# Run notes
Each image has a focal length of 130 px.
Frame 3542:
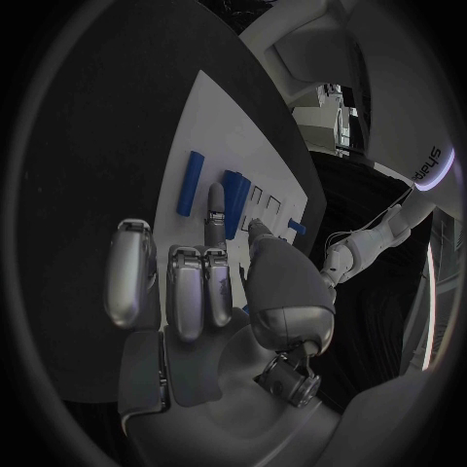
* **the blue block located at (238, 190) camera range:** 13.5 cm
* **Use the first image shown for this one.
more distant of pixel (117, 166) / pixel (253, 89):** Pixel (253, 89)
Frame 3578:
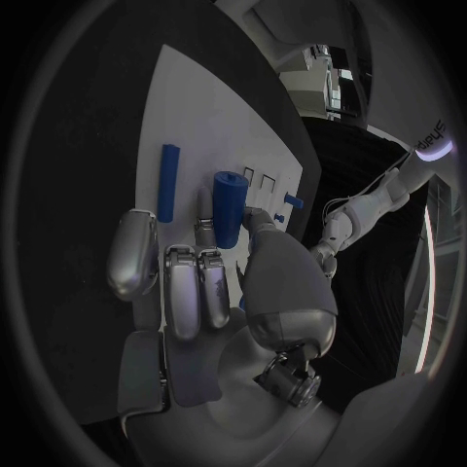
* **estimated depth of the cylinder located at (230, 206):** 11.8 cm
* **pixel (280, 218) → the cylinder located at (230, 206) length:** 17.4 cm
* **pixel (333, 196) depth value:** 86.0 cm
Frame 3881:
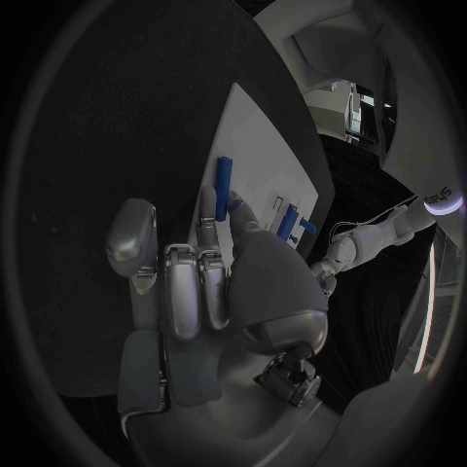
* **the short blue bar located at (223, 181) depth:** 12.0 cm
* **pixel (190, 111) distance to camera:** 8.6 cm
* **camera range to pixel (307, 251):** 59.6 cm
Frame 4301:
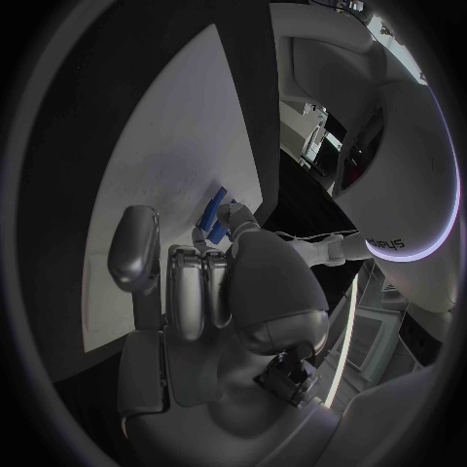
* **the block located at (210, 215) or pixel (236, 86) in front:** Pixel (236, 86)
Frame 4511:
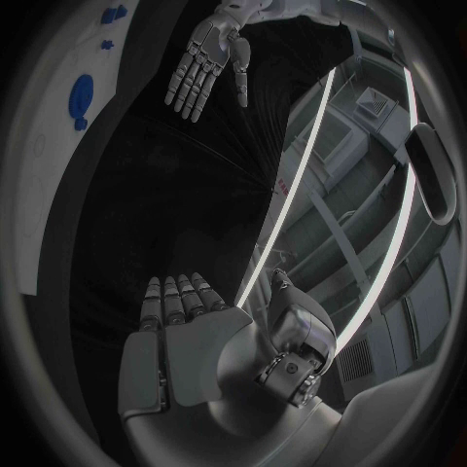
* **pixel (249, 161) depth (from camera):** 104.6 cm
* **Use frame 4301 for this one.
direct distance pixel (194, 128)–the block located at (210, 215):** 8.7 cm
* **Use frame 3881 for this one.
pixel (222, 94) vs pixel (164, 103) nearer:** Pixel (164, 103)
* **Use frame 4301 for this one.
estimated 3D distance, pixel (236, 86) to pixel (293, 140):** 151.3 cm
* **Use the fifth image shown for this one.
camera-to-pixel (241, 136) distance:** 91.6 cm
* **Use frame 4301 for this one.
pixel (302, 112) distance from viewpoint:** 75.3 cm
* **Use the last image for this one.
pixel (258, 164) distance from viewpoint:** 109.8 cm
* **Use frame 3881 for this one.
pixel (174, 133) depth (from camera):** 8.7 cm
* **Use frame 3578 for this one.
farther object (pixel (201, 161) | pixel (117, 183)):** Pixel (201, 161)
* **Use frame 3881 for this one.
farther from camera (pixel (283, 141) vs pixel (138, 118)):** Pixel (283, 141)
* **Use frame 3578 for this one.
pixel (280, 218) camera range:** 25.8 cm
